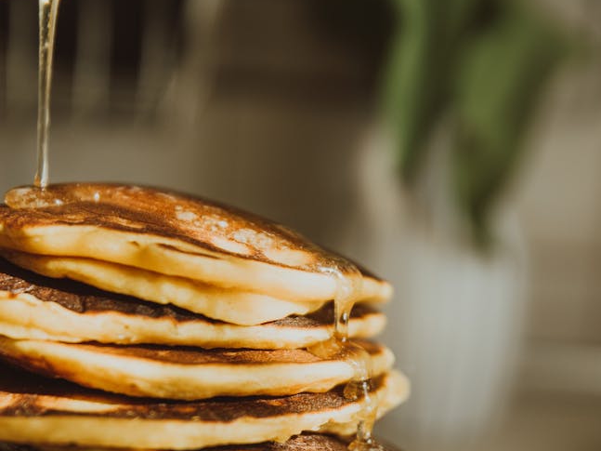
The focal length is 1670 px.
The white ceramic vase: how long?
About 16.3 cm, I think.

What's the camera depth reading for the white ceramic vase?
83.9 cm from the camera.

